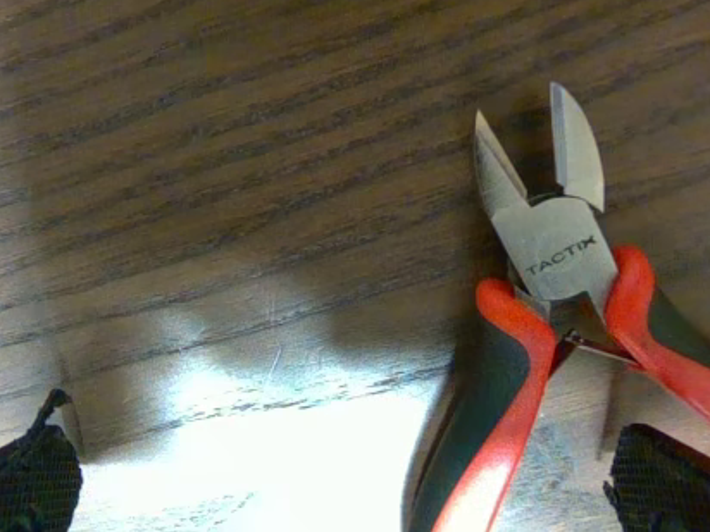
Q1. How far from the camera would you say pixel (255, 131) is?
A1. It's roughly 8.2 centimetres from the lens.

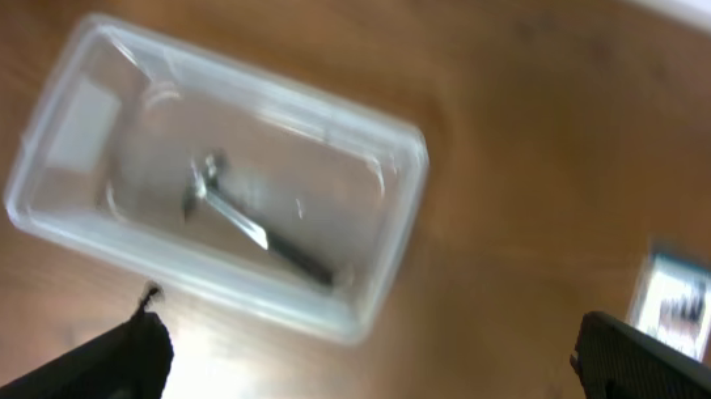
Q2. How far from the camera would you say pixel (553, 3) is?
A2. It's roughly 48.9 centimetres from the lens.

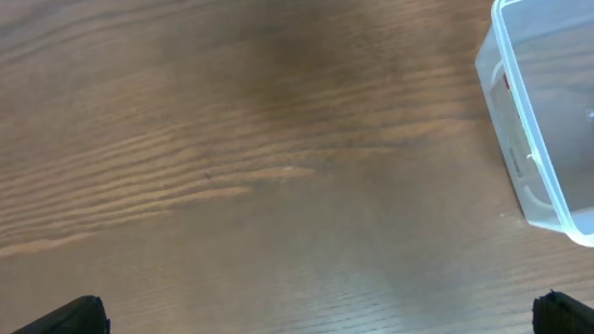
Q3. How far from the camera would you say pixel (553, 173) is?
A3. It's roughly 24.1 centimetres from the lens.

